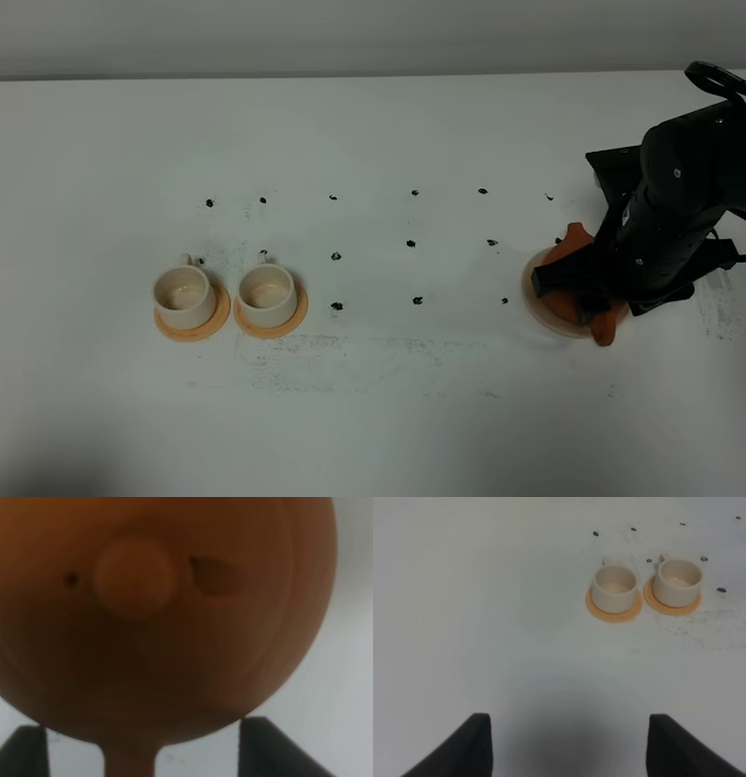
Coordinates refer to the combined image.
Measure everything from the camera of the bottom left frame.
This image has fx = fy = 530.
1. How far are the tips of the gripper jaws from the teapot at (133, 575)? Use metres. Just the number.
0.046
